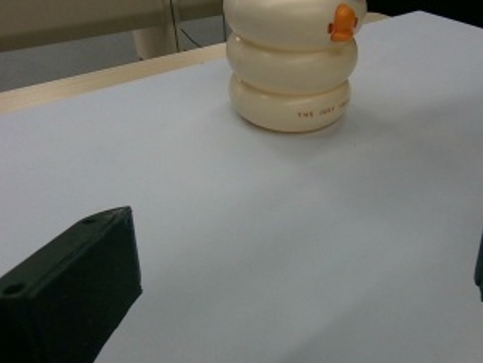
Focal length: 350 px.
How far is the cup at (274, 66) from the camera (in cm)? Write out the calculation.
Real span ~ 9.4 cm
Opposite edges: (231, 66), (355, 66)
Span in pixels = 355 - 231 = 124 px
Distance = focal length * real span / span in pixels = 350 * 9.4 / 124 = 26.5 cm
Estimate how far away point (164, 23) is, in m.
1.650
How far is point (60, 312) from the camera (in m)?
0.061
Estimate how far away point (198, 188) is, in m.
0.232
